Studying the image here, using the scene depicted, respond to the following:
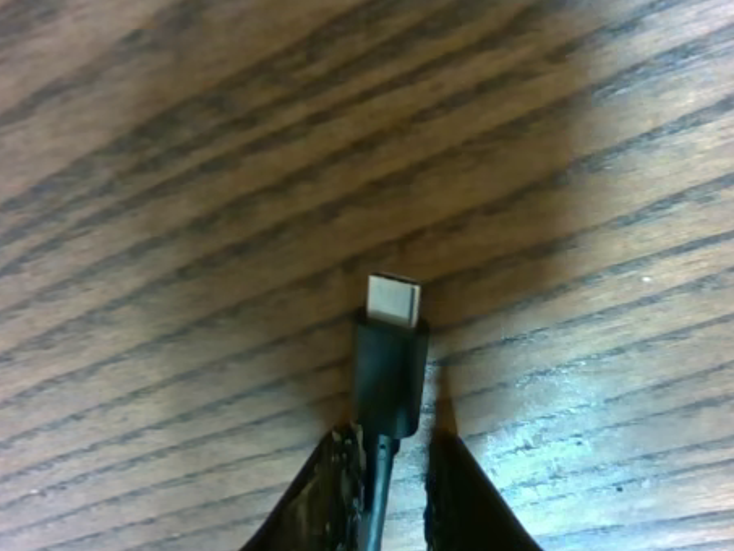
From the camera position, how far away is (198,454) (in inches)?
4.03

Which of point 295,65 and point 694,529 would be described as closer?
point 295,65

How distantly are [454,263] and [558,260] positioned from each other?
0.02 meters

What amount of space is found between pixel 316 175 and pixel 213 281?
2.5 centimetres

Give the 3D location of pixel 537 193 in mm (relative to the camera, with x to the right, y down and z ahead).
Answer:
(25, -12, 75)

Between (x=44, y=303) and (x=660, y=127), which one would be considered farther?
(x=44, y=303)

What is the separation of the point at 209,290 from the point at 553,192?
56 mm

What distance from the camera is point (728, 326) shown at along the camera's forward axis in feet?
0.26

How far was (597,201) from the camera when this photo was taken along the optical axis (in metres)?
0.07

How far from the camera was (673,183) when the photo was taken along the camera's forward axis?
0.237ft

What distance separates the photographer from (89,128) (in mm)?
79

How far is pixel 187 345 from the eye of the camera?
0.09 m

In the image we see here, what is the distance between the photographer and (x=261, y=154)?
7.8 centimetres

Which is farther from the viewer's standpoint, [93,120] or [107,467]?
[107,467]

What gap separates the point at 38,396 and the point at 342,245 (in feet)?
0.21

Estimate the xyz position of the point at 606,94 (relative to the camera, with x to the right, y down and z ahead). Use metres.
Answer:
(0.033, -0.025, 0.069)

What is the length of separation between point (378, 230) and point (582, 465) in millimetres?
58

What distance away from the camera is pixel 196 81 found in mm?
75

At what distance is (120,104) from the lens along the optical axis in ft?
0.25

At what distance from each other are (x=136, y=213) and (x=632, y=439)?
9.2 cm

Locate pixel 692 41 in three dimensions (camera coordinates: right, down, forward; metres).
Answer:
(0.043, -0.031, 0.065)
